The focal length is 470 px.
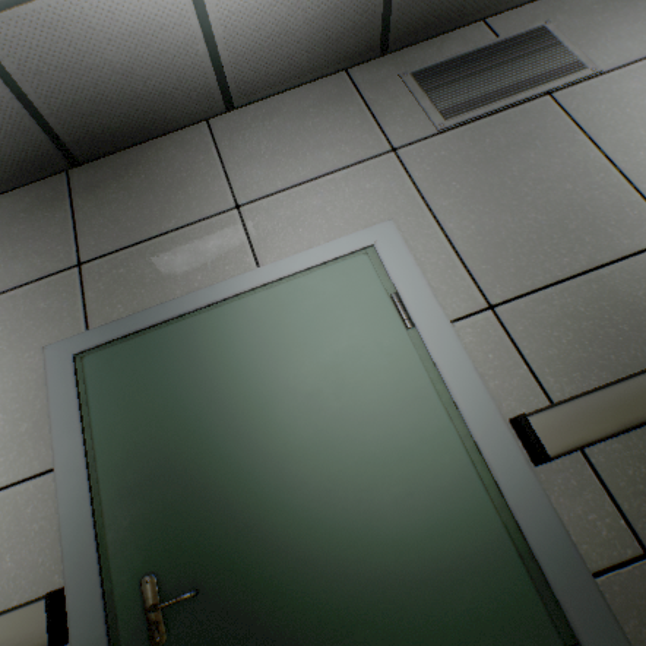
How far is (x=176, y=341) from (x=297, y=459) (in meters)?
0.78

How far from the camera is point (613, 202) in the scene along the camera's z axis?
237 centimetres

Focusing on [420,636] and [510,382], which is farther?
[510,382]

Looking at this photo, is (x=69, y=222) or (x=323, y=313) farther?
(x=69, y=222)

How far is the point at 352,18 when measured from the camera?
8.02 ft

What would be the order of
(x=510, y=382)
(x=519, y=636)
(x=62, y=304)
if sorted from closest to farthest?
1. (x=519, y=636)
2. (x=510, y=382)
3. (x=62, y=304)

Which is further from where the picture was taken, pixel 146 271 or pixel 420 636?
pixel 146 271

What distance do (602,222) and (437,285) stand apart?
0.84m

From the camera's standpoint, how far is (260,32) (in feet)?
7.53

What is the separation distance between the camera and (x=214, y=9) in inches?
81.9

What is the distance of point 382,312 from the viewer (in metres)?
2.22

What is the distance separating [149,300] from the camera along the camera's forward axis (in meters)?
2.30

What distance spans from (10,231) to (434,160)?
2436 millimetres

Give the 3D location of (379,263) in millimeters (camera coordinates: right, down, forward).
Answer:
(262, -302, 2315)

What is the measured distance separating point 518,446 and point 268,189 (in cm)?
168

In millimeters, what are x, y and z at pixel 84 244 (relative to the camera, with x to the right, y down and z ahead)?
(-1335, -438, 2430)

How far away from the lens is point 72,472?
2015 mm

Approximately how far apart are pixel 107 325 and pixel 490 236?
6.33ft

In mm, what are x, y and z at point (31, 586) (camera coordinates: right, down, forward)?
(-1184, 1052, 1900)

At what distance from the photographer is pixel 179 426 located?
6.82 feet

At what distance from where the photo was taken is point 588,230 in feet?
7.64

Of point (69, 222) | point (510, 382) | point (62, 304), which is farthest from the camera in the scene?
point (69, 222)

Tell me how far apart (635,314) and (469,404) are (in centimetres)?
83
